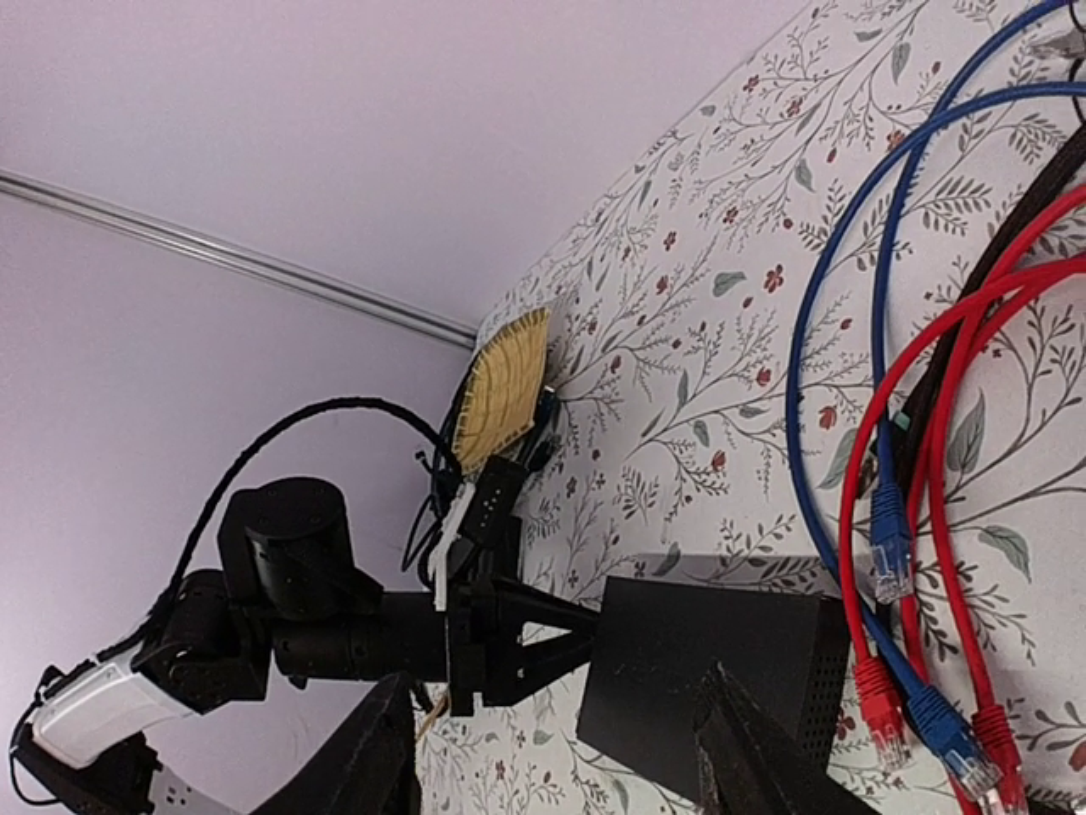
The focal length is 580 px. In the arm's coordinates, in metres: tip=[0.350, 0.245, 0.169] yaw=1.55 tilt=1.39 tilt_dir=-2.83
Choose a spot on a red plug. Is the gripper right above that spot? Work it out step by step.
Red plug: at (879, 705)
Where the gripper would land: (923, 701)
Offset right in the picture: about -0.021 m
Offset up in the picture: about 0.006 m
Picture right, in the arm's axes = (cos(yaw), sin(yaw)) = (cos(1.55), sin(1.55)) = (0.021, 1.000)
Picture up, in the arm's axes = (-sin(yaw), cos(yaw)) = (-1.000, 0.021)
Move = offset right * picture right + offset up * picture up = -0.021 * (0.021, 1.000) + 0.006 * (-1.000, 0.021) = (-0.006, -0.021) m
Goal = tip + move = (0.350, 0.245) + (-0.006, -0.021) = (0.344, 0.224) m
Distance to move = sqrt((-0.006)^2 + (-0.021)^2) = 0.022 m
Lined up (within 0.02 m)? 0.022 >= 0.02, so no
